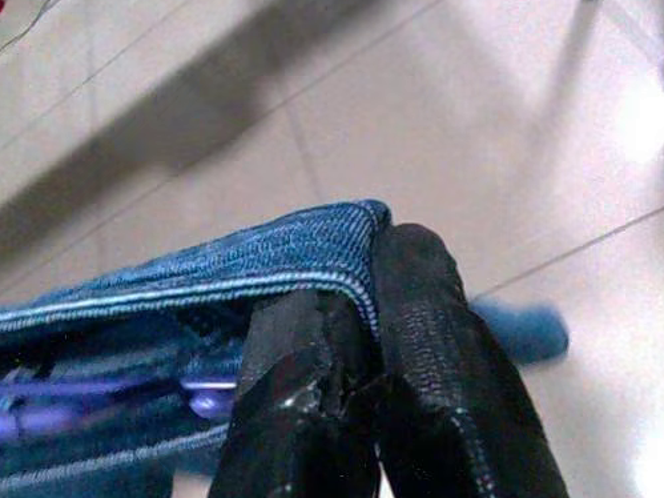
Query: Find out if pixel (572,205) is farther than 41 centimetres from the camera
Result: Yes.
Query: camera to pixel (555,195) distance pls
Result: Approx. 76 centimetres.
Query: Of pixel (602,437) and pixel (429,145), which lies nearer to the camera?
Result: Pixel (602,437).
Query: Which one's nearer, pixel (248,356) or pixel (555,219)?
Result: Pixel (248,356).
Query: Compute the depth of pixel (502,360) in camera coordinates.
Result: Approx. 6 centimetres.
Query: how far is it pixel (248,356) to pixel (502,360)
Result: Approx. 3 centimetres.
